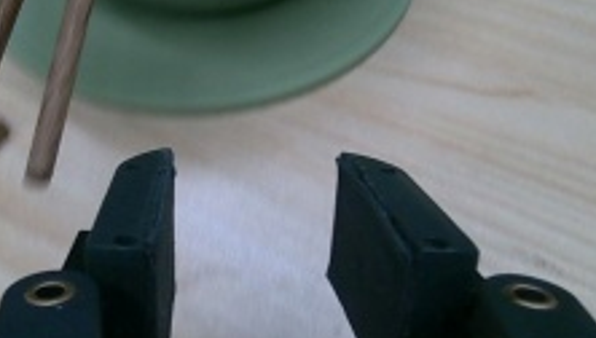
the surface at 138,76 depth ... 17.8 centimeters
point-to-point distance the surface at 334,119–the surface at 409,164 ... 2.6 centimeters
true distance the surface at 138,76 to the surface at 455,309 ... 13.2 centimeters
depth of the surface at 269,312 ... 14.4 centimeters
